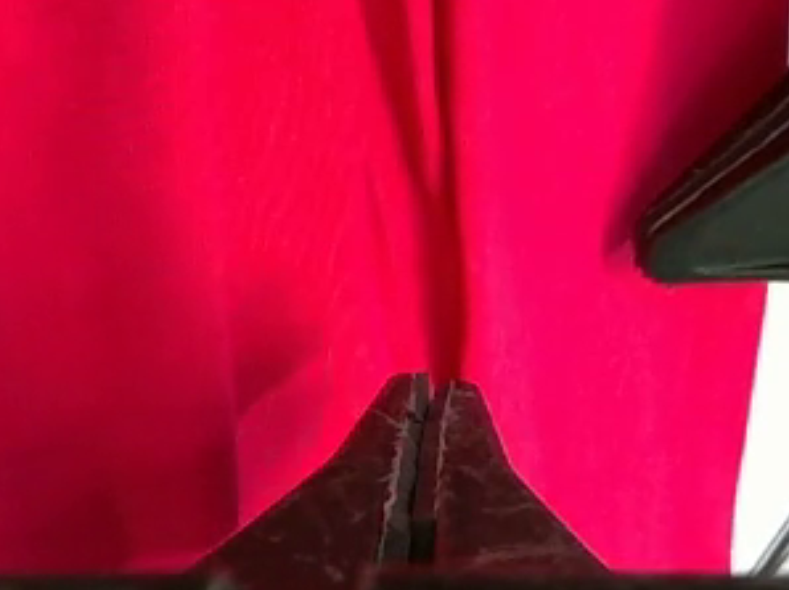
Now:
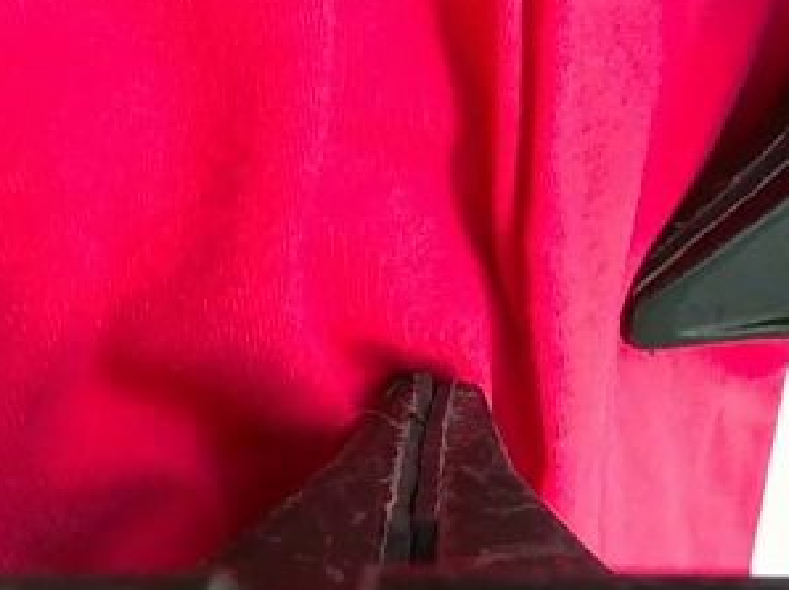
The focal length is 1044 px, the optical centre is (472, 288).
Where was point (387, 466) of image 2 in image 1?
on the gripper
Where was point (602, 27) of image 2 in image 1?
out of view
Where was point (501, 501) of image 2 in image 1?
on the gripper
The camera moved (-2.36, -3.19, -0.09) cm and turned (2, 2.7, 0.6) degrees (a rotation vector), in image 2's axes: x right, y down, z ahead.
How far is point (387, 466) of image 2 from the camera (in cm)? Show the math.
Same point in image 1: it moves with the camera, so can't triangulate
Estimated depth ~ 10.7 cm
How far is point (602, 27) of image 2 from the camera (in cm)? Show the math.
Same point in image 1: out of view, so can't triangulate
Estimated depth ~ 15.0 cm
